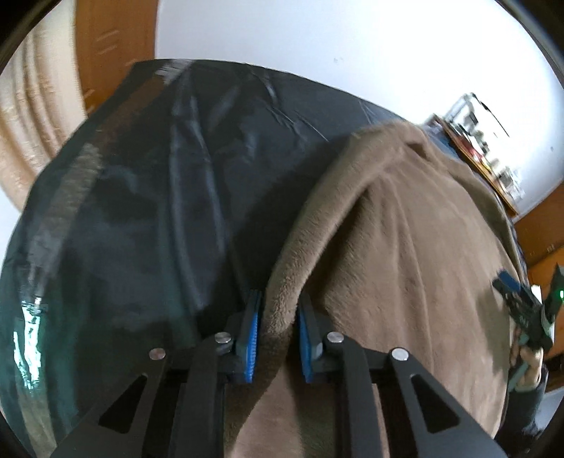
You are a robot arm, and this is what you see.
[request] What is the distance between the brown fleece garment located at [405, 247] and the spot at [108, 351], measured point to point? Roughly is fine.
[reply] around 25 cm
[request] Compute the depth of the brown fleece garment located at [405, 247] in camera coordinates. Roughly is fine.
[reply] around 17 cm
[request] From where the camera sits, does the shiny dark cover located at [159, 211] lie nearer than the spot at [108, 329]? (Y/N)
[reply] N
[request] Can you measure the spot at [393, 178] to the shiny dark cover located at [159, 211]? Roughly is fine.
[reply] around 24 cm
